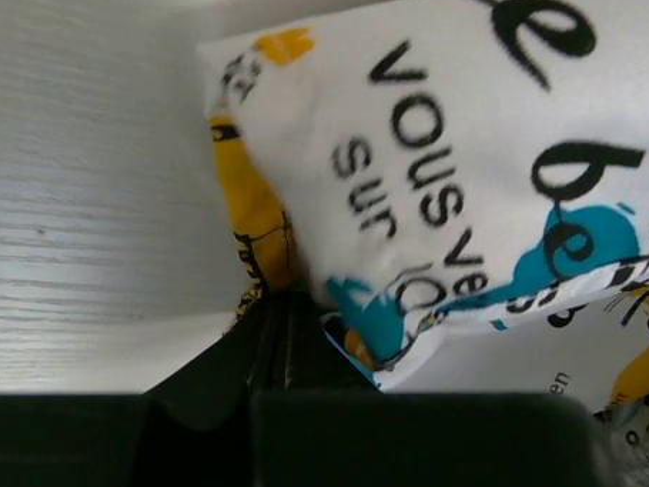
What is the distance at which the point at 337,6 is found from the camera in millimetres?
81

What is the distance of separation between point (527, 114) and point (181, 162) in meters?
0.057

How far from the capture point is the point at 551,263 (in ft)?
0.269

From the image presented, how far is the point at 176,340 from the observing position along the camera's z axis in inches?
5.99

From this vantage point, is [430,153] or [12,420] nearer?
[12,420]

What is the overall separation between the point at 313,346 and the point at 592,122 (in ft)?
0.188

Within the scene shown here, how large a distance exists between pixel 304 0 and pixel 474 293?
0.159 feet

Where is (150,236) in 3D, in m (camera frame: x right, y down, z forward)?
(-0.036, -0.001, 0.113)

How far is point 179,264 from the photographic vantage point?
12.3 cm

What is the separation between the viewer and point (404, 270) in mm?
82

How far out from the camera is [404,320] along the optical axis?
0.085m

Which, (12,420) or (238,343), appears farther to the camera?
(238,343)

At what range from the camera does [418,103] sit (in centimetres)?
7.6

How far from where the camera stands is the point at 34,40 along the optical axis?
0.073 m

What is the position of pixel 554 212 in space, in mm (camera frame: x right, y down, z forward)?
(32, -4, 80)

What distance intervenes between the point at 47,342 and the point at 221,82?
9.1cm

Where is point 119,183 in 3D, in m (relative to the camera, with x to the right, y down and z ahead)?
(-0.037, -0.011, 0.098)

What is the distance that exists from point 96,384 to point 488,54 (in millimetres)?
142

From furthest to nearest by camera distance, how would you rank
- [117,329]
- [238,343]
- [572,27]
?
[117,329], [238,343], [572,27]

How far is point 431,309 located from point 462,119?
0.028 meters

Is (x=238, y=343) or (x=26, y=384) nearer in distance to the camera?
(x=238, y=343)

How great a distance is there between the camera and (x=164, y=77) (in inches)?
3.26

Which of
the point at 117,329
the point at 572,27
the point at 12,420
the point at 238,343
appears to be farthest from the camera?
the point at 117,329
